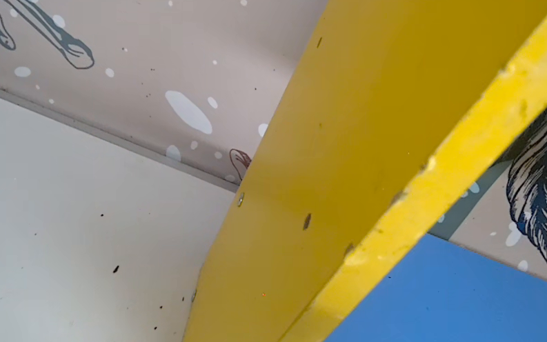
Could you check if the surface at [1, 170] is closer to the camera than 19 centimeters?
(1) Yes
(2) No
(2)

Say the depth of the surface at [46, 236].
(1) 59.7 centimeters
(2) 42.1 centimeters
(2)

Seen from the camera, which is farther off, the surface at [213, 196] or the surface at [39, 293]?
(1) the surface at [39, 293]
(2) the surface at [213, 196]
(2)

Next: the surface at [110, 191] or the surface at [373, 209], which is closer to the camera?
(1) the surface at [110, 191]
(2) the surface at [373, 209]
(2)

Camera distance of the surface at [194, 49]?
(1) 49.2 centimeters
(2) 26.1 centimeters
(1)

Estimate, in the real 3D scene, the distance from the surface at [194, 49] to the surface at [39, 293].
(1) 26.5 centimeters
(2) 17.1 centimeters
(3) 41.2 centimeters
(1)

